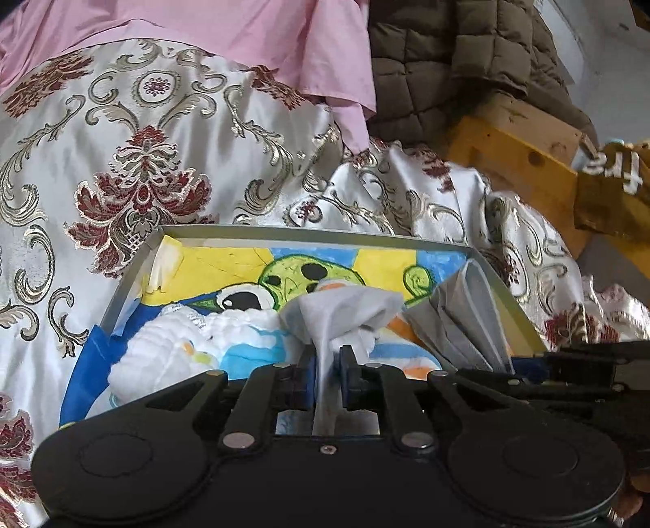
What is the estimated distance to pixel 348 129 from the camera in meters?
0.458

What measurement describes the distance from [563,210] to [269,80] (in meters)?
0.478

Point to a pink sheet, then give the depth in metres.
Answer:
[243, 32], 0.519 metres

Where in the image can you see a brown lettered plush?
(609,182)

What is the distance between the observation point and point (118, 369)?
114 mm

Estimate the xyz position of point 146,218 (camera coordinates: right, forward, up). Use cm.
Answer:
(-19.0, 27.3, 6.5)

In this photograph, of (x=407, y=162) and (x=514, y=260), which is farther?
(x=407, y=162)

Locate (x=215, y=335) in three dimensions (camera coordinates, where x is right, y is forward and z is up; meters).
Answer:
(-0.073, 0.184, -0.036)

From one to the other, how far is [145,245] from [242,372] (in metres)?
0.165

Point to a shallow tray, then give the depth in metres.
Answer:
[284,234], 0.302 metres

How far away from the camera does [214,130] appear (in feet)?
0.961

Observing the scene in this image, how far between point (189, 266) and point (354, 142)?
1.093 feet

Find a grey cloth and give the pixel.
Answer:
(345, 309)

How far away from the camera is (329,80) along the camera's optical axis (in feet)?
1.410

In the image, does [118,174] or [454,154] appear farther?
[454,154]

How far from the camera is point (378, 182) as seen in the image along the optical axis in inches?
16.96

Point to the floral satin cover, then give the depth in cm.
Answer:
(141, 162), 25.9 cm

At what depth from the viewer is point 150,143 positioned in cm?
26.4

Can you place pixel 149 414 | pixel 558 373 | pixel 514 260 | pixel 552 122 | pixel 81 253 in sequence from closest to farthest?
1. pixel 149 414
2. pixel 558 373
3. pixel 81 253
4. pixel 514 260
5. pixel 552 122

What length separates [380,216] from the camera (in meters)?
0.373

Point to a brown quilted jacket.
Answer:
(446,60)

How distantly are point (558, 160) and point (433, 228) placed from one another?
0.268 m

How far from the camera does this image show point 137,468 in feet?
0.135
